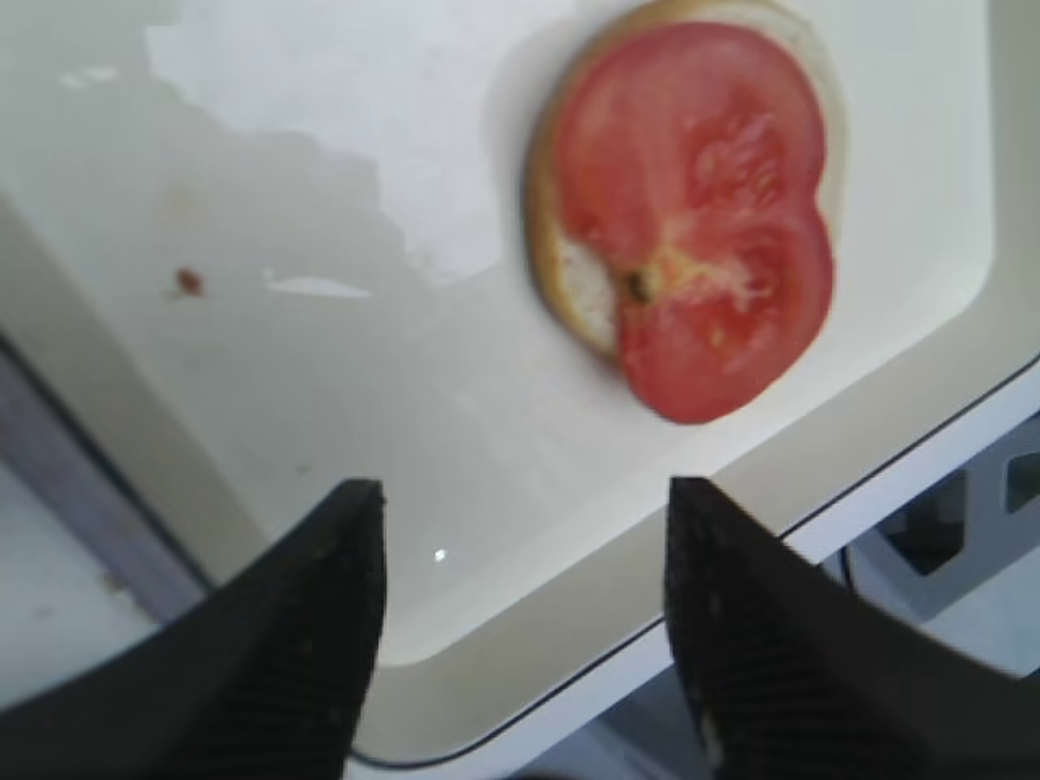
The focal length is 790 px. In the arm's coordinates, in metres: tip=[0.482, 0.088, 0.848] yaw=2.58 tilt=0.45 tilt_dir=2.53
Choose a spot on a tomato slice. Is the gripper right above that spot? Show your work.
Tomato slice: pixel (691, 150)
Going straight down, the gripper lands at: (390, 370)
Offset right in the picture ≈ 0.057 m
Offset up in the picture ≈ 0.048 m
Picture right, in the arm's axes = (cos(yaw), sin(yaw)) = (cos(2.58), sin(2.58)) = (-0.846, 0.533)
Picture up, in the arm's axes = (-sin(yaw), cos(yaw)) = (-0.533, -0.846)
Move = offset right * picture right + offset up * picture up = 0.057 * (-0.846, 0.533) + 0.048 * (-0.533, -0.846) = (-0.074, -0.010) m
Target = tip + move = (0.482, 0.088) + (-0.074, -0.010) = (0.408, 0.078) m
Distance to move = sqrt((-0.074)^2 + (-0.010)^2) = 0.075 m
Lined up (within 0.02 m)? 0.075 >= 0.02, so no
